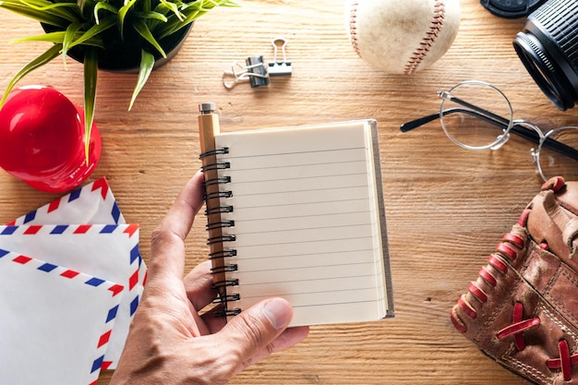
<question>gripper aperture needed for the black spiral binding (centimeters)?</question>
<answer>That'd be about 1.4cm.</answer>
<question>Let me know the length of the black spiral binding. [centimeters]</question>
<answer>Somewhere around 8.9cm.</answer>
<question>Measure the width of the round eyeglass lens seen at (475, 115) from the image. [centimeters]</question>
<answer>Roughly 5.1cm.</answer>
<question>will need to grip the spiral notebook, how wide is it
[centimeters]</question>
<answer>The spiral notebook: about 10.6cm.</answer>
<question>Which is nearer to the camera, would you say: the spiral notebook or the round eyeglass lens seen at (475, 115)?</question>
<answer>It looks like the spiral notebook is nearer.</answer>
